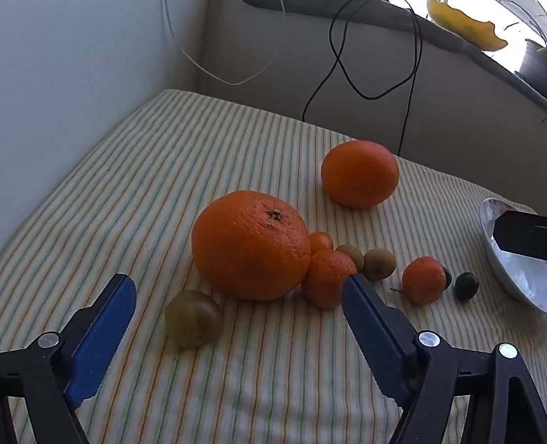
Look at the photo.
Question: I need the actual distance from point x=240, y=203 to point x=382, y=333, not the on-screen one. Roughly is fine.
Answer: About 5 inches

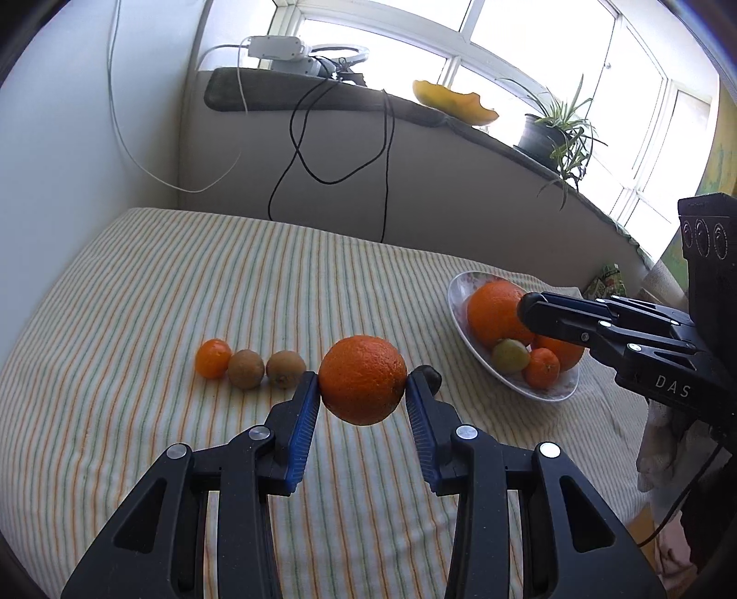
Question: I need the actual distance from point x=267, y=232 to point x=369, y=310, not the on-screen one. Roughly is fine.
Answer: About 6 inches

